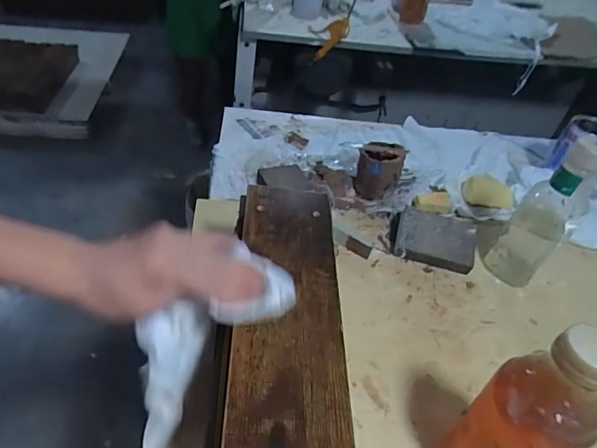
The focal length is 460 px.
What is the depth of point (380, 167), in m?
0.679
